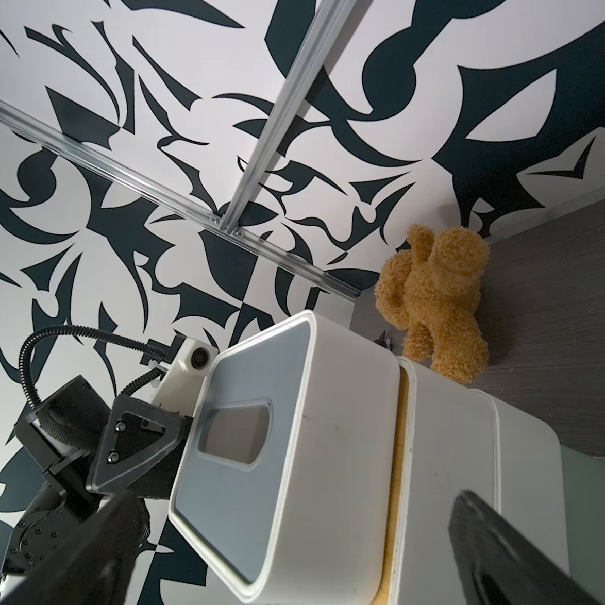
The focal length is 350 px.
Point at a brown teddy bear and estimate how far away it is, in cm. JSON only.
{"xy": [430, 291], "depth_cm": 56.1}
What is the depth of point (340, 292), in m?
1.000
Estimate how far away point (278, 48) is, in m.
0.447
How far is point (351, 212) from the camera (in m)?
0.709
